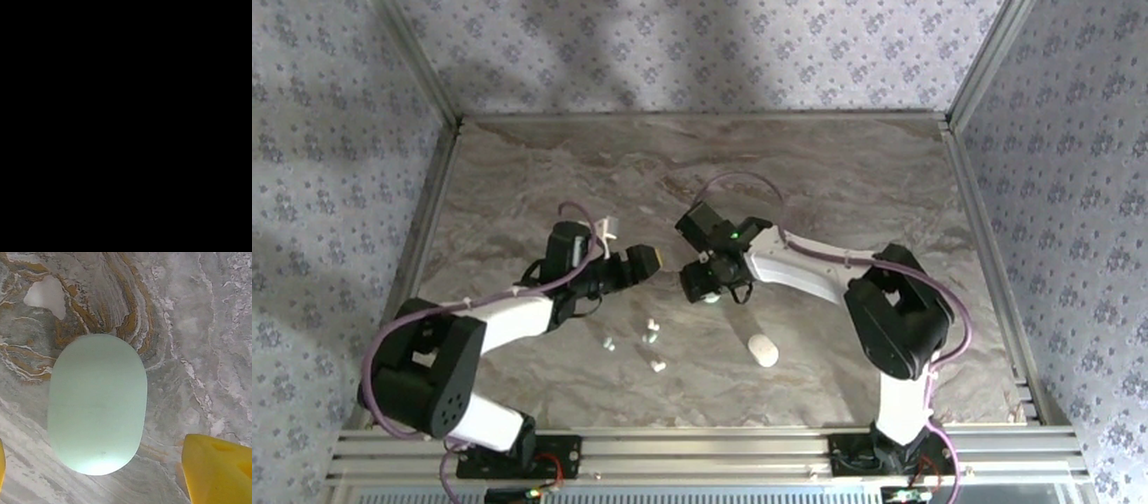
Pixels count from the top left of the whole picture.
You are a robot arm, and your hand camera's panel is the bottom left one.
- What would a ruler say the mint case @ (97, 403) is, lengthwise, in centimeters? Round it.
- Probably 6cm.
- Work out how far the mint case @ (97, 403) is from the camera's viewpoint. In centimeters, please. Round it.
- It's roughly 11cm from the lens.
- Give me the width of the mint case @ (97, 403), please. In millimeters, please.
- It measures about 40mm.
